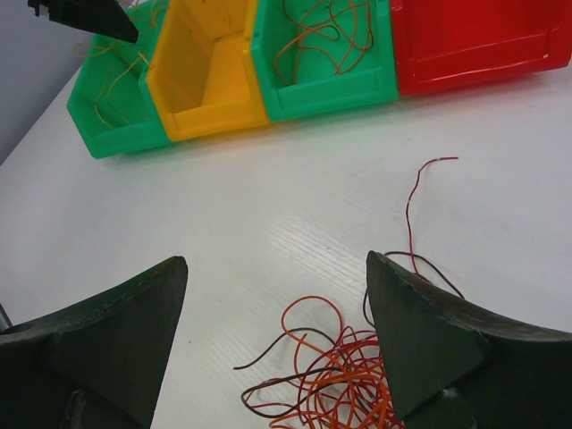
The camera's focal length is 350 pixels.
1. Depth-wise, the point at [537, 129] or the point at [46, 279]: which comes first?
point at [537, 129]
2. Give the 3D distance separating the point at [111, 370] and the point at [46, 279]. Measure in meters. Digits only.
0.418
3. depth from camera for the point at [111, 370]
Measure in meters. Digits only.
0.086
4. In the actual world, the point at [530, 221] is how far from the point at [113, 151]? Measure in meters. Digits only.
0.429
